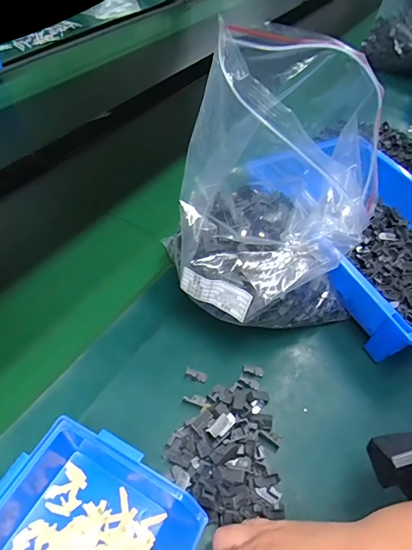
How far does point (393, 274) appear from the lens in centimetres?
46.6

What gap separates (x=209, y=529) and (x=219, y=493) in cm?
2.9

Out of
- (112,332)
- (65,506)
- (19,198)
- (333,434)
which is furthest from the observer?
(19,198)

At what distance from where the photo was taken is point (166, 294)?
0.458 meters

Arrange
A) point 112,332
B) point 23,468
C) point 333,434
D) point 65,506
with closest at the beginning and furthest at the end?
point 23,468 < point 65,506 < point 333,434 < point 112,332

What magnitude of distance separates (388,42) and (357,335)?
79.6cm

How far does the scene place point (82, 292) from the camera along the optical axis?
1.527 ft

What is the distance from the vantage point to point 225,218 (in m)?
0.417

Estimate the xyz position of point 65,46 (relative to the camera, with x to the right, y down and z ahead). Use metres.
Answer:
(-0.347, -0.566, 0.956)

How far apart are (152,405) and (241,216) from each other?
0.703 feet

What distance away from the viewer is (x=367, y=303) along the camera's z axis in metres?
0.415

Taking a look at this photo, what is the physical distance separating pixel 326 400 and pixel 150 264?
0.855 feet

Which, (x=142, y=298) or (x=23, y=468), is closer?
(x=23, y=468)

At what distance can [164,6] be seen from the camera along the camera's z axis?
3.929 feet

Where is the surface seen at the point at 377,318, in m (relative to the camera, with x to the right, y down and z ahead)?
(0.183, 0.046, 0.412)

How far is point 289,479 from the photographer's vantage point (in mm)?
347

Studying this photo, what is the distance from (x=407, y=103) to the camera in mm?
845

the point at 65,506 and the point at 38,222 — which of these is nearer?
the point at 65,506

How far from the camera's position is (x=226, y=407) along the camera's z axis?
14.25 inches

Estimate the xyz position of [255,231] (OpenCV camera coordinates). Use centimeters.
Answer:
(5.3, -4.6, 40.9)

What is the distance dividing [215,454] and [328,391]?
145 millimetres

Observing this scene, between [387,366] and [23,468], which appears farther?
[387,366]

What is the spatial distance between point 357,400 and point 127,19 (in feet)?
3.853
